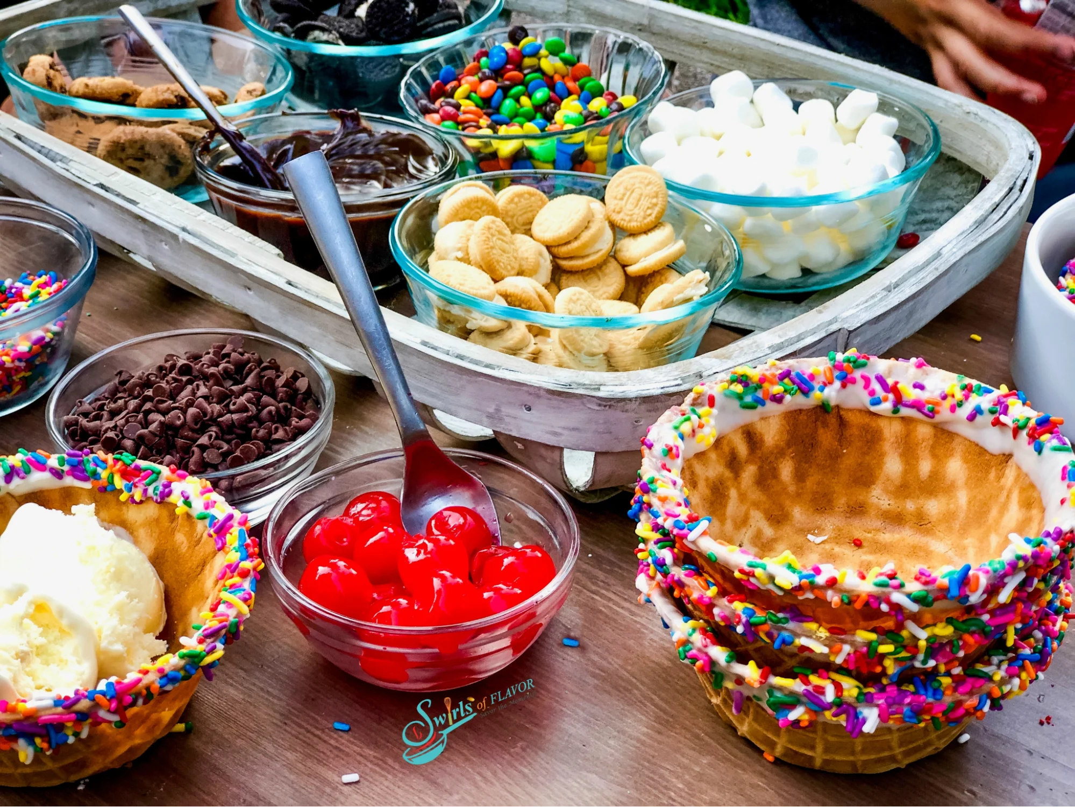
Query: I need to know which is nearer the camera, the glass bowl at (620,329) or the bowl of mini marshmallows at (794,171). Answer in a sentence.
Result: Of the two, the glass bowl at (620,329) and the bowl of mini marshmallows at (794,171), the one nearest the camera is the glass bowl.
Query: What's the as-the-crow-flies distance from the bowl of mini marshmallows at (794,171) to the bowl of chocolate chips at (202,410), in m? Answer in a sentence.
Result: The vector from the bowl of mini marshmallows at (794,171) to the bowl of chocolate chips at (202,410) has a length of 0.279 m.
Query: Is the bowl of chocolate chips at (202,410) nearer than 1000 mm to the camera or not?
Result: yes
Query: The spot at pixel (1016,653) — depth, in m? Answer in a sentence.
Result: The distance from the camera to the spot at pixel (1016,653) is 0.461 m.
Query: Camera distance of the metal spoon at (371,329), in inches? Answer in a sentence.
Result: The range from the camera to the metal spoon at (371,329) is 21.9 in.
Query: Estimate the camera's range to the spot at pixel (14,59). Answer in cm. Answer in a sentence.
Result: In camera coordinates, the spot at pixel (14,59) has a depth of 78.4 cm.
